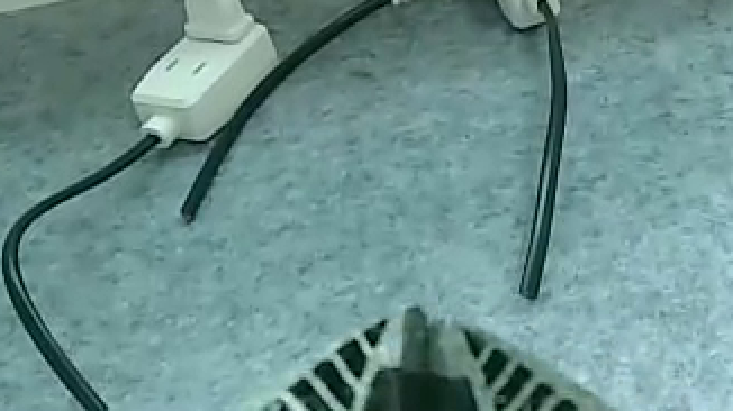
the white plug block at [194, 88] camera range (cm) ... 33.9
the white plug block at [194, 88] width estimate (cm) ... 3.2
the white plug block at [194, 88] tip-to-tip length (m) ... 0.052
